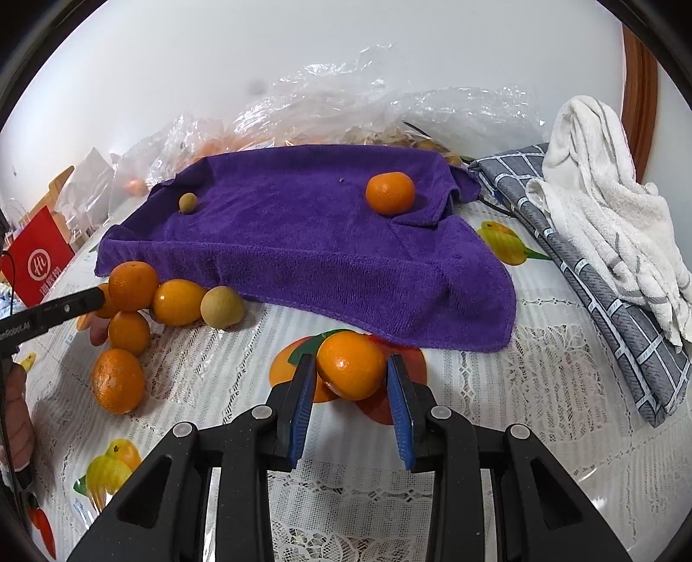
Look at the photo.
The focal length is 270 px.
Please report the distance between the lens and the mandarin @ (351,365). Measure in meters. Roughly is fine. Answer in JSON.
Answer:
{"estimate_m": 0.11}
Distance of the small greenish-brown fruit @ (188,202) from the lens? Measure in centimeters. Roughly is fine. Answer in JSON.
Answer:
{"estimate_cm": 25}
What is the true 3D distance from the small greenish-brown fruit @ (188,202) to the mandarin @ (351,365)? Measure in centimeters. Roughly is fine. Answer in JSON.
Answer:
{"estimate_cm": 27}
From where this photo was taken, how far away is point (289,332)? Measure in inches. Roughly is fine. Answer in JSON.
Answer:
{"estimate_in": 6}
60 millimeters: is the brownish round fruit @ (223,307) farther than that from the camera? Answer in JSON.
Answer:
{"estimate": true}
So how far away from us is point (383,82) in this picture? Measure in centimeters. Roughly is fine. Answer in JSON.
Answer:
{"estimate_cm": 26}
